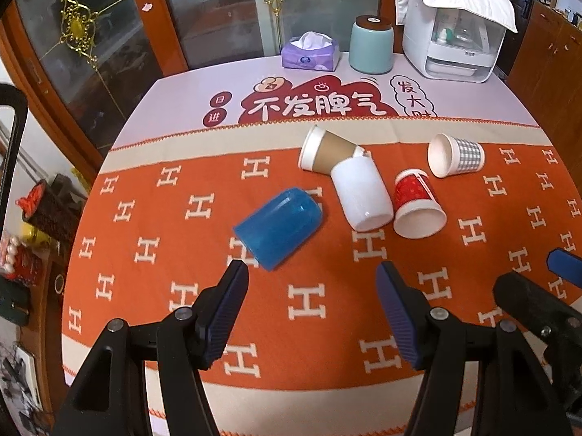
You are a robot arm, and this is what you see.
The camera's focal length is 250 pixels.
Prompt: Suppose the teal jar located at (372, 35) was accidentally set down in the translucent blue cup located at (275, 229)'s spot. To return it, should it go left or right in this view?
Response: Right

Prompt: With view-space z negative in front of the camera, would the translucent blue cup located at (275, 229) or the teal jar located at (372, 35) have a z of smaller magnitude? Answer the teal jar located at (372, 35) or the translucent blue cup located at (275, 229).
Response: The translucent blue cup

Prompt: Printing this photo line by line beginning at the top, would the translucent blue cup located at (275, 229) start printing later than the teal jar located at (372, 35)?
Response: Yes

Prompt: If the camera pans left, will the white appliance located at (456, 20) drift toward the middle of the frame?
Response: No

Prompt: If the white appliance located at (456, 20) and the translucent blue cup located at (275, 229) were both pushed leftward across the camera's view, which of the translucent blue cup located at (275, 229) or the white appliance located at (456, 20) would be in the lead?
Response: The translucent blue cup

